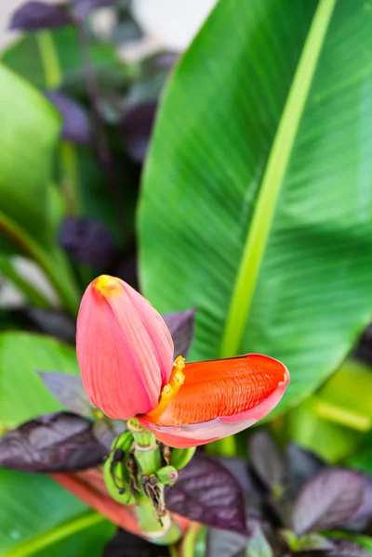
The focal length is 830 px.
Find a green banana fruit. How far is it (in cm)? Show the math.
Position in the image: (119, 470)
Endpoints: (119, 502), (122, 433)
Span in pixels = sqrt((122 - 119)^2 + (502 - 433)^2) = 69 px
True span: about 4.3 cm
Distance = focal length * true span / span in pixels = 830 * 4.3 / 69 = 51.7 cm
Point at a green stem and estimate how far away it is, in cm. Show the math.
Position in the image: (146, 506)
Endpoints: (134, 418), (162, 544)
Span in pixels = sqrt((162 - 134)^2 + (544 - 418)^2) = 129 px
True span: about 8.5 cm
Distance = focal length * true span / span in pixels = 830 * 8.5 / 129 = 54.7 cm
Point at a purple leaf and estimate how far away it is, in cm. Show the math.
Position in the image: (208, 495)
Endpoints: (179, 472), (245, 527)
Span in pixels = sqrt((245 - 179)^2 + (527 - 472)^2) = 86 px
True span: about 6.3 cm
Distance = focal length * true span / span in pixels = 830 * 6.3 / 86 = 60.8 cm
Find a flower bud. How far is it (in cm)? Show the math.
Position in the image: (121, 349)
Endpoints: (106, 275), (134, 414)
Span in pixels = sqrt((134 - 106)^2 + (414 - 275)^2) = 142 px
True span: about 7.4 cm
Distance = focal length * true span / span in pixels = 830 * 7.4 / 142 = 43.3 cm
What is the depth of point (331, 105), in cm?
75.6
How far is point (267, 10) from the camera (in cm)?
72.6
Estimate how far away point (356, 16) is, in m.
0.721
